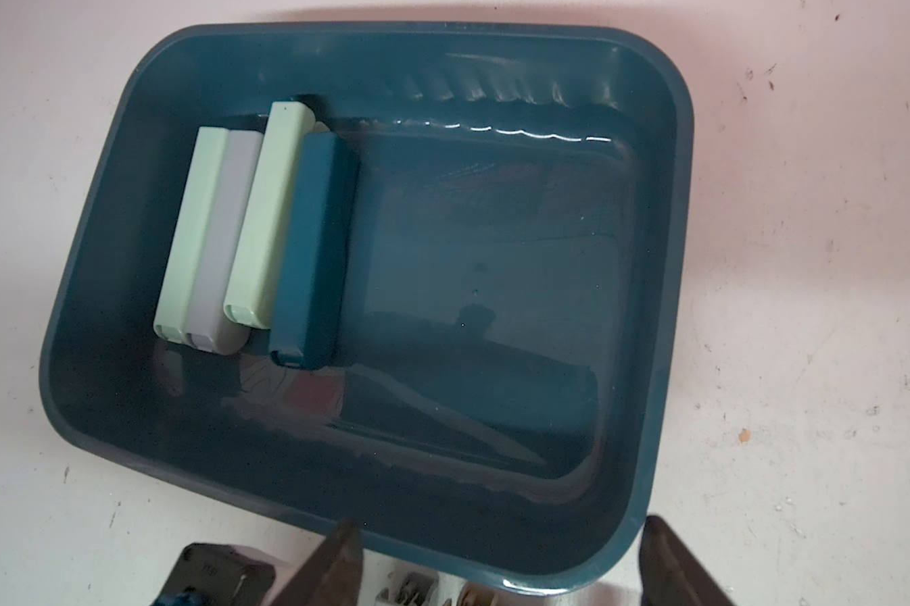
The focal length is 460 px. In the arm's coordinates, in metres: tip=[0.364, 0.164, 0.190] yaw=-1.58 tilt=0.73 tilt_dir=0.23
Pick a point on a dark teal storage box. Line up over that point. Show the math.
Dark teal storage box: pixel (474, 432)
Where the gripper would land: (572, 456)
Offset right in the picture ≈ -0.058 m
Offset up in the picture ≈ 0.011 m
Picture right, in the arm's axes = (cos(yaw), sin(yaw)) = (cos(-1.58), sin(-1.58)) = (-0.009, -1.000)
Picture up, in the arm's axes = (-sin(yaw), cos(yaw)) = (1.000, -0.009)
Move = offset right × picture right + offset up × picture up = -0.058 × (-0.009, -1.000) + 0.011 × (1.000, -0.009) = (0.012, 0.058) m
Target = tip + move = (0.364, 0.164) + (0.012, 0.058) = (0.376, 0.222) m
Distance to move = √(0.012² + 0.058²) = 0.059 m
Lined up before the move (within 0.02 m)? 0.059 ≥ 0.02, so no
